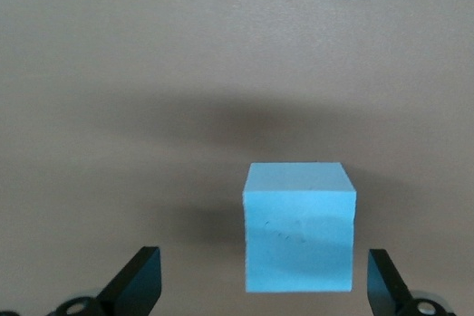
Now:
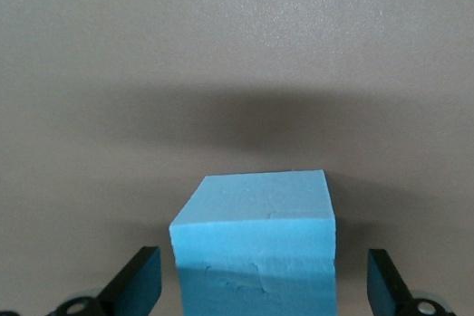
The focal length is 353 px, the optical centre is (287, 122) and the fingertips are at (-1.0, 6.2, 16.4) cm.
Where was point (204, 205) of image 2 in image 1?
[262, 181]
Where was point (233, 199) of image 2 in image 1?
[280, 178]
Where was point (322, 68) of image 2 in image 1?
[343, 87]
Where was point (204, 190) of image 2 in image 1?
[256, 171]
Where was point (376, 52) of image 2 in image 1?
[384, 77]
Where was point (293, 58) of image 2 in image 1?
[322, 79]
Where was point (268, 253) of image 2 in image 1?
[309, 214]
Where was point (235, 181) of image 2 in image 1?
[276, 167]
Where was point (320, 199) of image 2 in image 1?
[342, 181]
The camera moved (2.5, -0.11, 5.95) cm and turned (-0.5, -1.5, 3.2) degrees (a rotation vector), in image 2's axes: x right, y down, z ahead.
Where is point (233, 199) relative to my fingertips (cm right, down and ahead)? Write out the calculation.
Same point in image 1: (280, 178)
Lens distortion: small
With the camera's turn undone = (280, 178) rotated by (0.5, 1.5, -3.2) degrees = (292, 175)
Parallax in x = 292 - 233 = 59 px
Pixels from centre = 292 - 287 = 5 px
Depth = (focal length * move right - pixels from centre * move ahead) / parallax = (353 * 2.5 - 5 * 5.95) / 59 = (882.5 - 29.75) / 59 = 852.75 / 59 = 14.5 cm
Right of the camera = (x - centre x) * depth / focal length = (233 - 287) * 14.5 / 353 = -2.2 cm
Down from the camera = (y - centre y) * depth / focal length = (199 - 122) * 14.5 / 353 = 3.2 cm
Offset = (right, down, depth) - fingertips = (-2.2, 3.2, 14.5) - (-1.0, 6.2, 16.4) = (-1.2, -3.0, -1.9) cm
Between the fingers? no
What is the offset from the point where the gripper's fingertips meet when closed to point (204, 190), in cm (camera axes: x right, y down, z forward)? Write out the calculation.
Same point in image 1: (256, 171)
Lens distortion: small
With the camera's turn undone = (256, 171) rotated by (0.5, 1.5, -3.2) degrees = (268, 169)
Parallax in x = 268 - 204 = 64 px
Pixels from centre = 268 - 287 = -19 px
Depth = (focal length * move right - pixels from centre * move ahead) / parallax = (353 * 2.5 - (-19) * 5.95) / 64 = (882.5 - (-113.05)) / 64 = 995.55 / 64 = 15.6 cm
Right of the camera = (x - centre x) * depth / focal length = (204 - 287) * 15.6 / 353 = -3.7 cm
Down from the camera = (y - centre y) * depth / focal length = (190 - 122) * 15.6 / 353 = 3.0 cm
Offset = (right, down, depth) - fingertips = (-3.7, 3.0, 15.6) - (-1.0, 6.2, 16.4) = (-2.7, -3.2, -0.8) cm
Between the fingers? no
